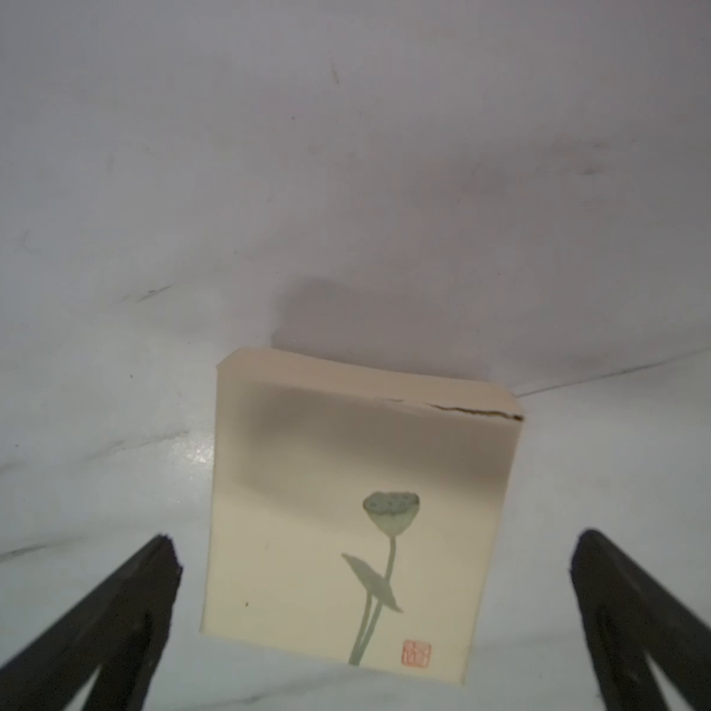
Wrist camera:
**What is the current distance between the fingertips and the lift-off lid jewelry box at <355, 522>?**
My estimate: 0.023 meters.

